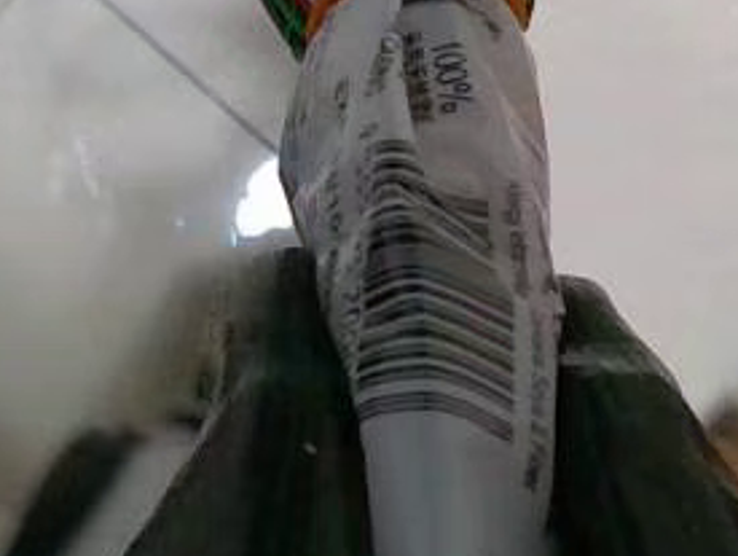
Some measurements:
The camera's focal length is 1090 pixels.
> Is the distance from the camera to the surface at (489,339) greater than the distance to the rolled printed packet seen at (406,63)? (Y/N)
N
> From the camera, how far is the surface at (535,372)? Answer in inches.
About 2.8 in from the camera.
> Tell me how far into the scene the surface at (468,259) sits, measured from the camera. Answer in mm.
Roughly 73 mm.
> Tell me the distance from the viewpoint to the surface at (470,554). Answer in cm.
Close to 6.4 cm.
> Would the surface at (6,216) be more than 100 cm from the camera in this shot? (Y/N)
N
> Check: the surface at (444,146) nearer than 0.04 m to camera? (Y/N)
N
